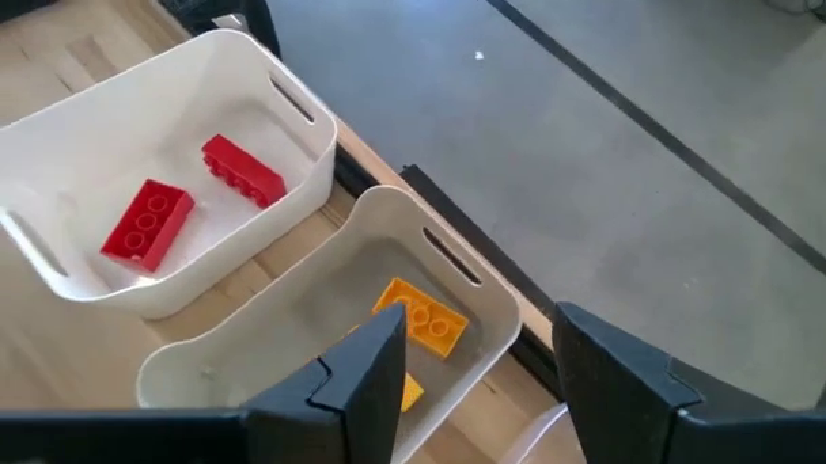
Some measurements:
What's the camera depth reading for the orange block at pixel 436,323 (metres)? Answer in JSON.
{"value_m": 0.336}
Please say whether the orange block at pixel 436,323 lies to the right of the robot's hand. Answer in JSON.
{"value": false}
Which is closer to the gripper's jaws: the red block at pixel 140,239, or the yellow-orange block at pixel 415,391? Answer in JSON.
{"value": "yellow-orange block"}
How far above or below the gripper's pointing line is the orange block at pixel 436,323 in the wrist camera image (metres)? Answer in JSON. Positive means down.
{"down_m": 0.118}
